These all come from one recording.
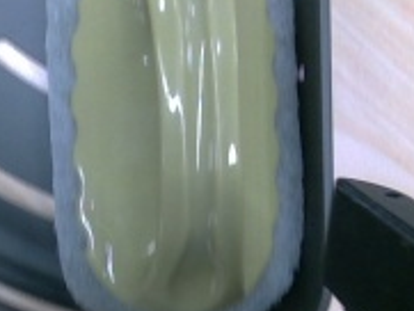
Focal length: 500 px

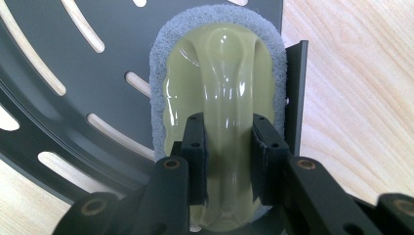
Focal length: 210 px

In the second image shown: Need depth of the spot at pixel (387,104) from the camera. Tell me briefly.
It's about 15.0 cm away.
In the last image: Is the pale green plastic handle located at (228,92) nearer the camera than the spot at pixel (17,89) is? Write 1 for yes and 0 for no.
1
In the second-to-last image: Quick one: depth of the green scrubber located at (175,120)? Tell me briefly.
Around 13.9 cm.
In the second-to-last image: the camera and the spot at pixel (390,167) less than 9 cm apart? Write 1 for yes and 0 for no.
0
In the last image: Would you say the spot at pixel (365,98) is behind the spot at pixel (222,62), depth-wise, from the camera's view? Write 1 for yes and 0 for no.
1
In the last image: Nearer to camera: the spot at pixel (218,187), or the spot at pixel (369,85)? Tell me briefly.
The spot at pixel (218,187), by the look of it.
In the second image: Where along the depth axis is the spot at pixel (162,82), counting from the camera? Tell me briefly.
11.7 cm, roughly.
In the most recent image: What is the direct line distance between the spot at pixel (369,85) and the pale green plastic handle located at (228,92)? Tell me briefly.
12.2 cm or so.
